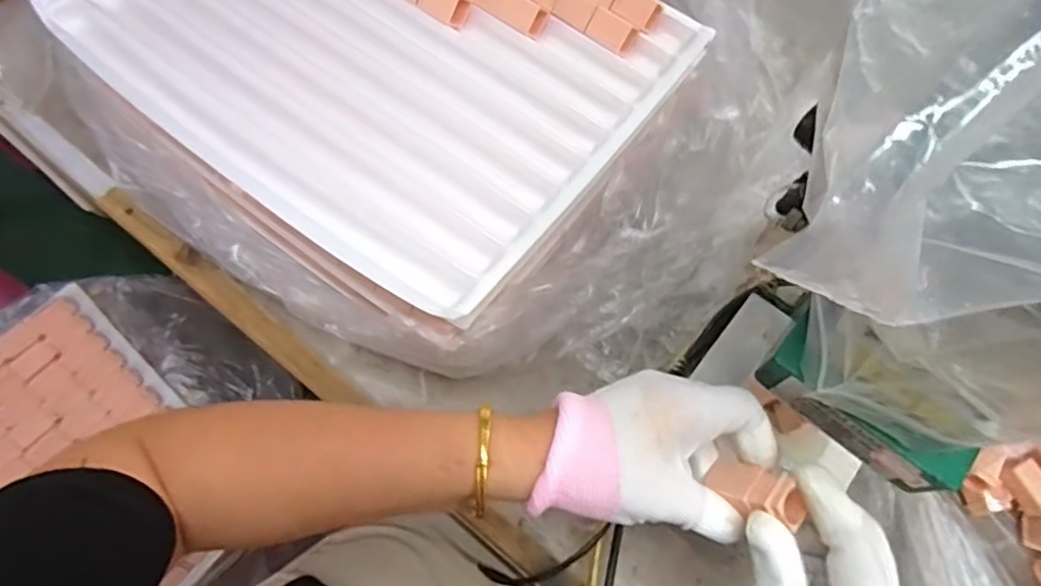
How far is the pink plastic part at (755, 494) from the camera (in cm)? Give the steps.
Endpoints: (702, 479), (807, 509)
Real size ≈ 5.5 cm
Size in the image = √((807 - 702)² + (509 - 479)²) = 109 px
Focal length ≈ 640 px
Depth = focal length · real size / size in the image = 640 · 5.5 / 109 = 32.3 cm
